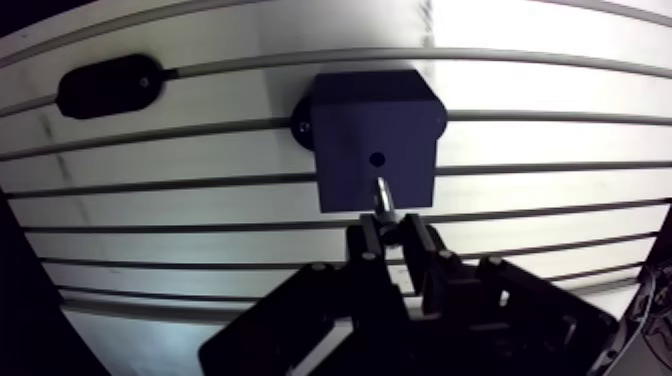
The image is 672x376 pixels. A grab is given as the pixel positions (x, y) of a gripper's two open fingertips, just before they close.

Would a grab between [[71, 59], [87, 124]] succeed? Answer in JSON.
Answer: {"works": true}

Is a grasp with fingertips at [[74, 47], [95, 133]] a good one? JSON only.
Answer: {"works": true}

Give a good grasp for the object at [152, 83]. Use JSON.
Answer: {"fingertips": [[77, 55], [96, 126]]}

